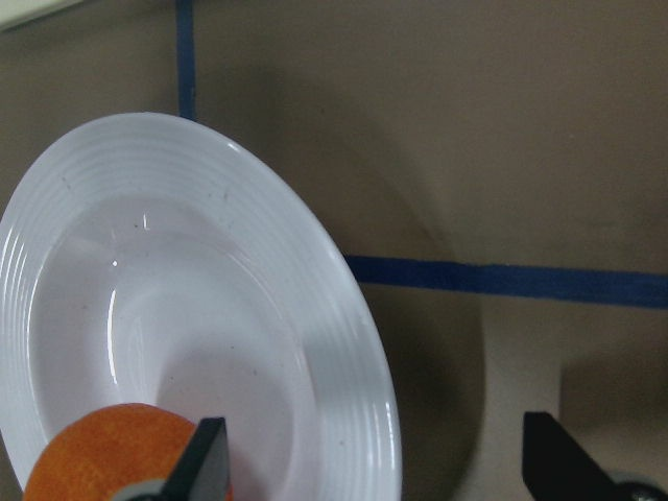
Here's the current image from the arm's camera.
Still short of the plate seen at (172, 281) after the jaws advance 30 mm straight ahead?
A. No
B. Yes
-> B
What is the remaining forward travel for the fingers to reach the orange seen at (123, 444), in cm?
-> 1.5 cm
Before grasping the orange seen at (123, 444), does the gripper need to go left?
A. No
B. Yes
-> B
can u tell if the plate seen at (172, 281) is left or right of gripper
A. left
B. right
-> A
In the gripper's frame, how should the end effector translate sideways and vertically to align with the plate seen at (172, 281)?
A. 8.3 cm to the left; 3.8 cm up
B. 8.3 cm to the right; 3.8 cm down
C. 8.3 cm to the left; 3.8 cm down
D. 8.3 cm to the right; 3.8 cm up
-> A
